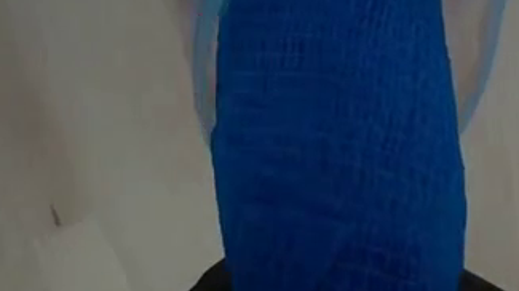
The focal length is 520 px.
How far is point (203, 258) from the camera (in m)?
0.291
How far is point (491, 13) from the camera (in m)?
0.260
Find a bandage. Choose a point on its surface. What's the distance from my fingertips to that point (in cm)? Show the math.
Where the fingertips would meet: at (336, 267), depth ≈ 10.9 cm
Bandage: at (345, 162), depth ≈ 6.7 cm
Forward = object depth − fingertip depth = 6.7 − 10.9 = -4.2 cm
Right of the fingertips ≈ -0.3 cm
Down from the fingertips ≈ -2.1 cm
Total distance = √(forward² + right² + down²) = √((-4.2)² + (-0.3)² + (-2.1)²) = 4.7 cm
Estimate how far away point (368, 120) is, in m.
0.068
